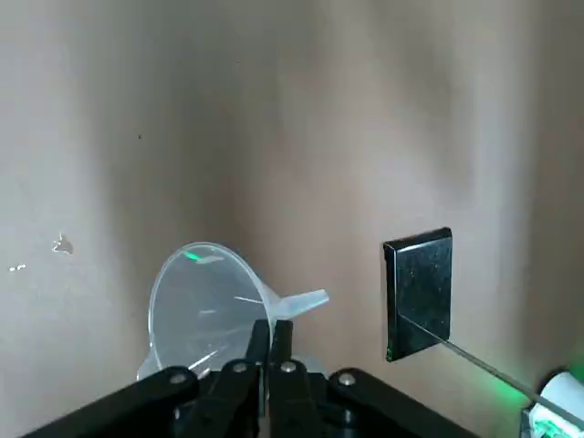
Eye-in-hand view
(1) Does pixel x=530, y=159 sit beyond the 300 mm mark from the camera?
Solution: Yes.
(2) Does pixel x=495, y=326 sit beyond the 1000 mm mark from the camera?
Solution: No.
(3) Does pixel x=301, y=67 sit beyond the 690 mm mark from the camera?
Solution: No.
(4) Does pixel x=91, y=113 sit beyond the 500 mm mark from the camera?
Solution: No.
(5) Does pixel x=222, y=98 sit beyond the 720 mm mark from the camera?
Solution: No.
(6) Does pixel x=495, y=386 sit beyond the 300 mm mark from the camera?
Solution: Yes.
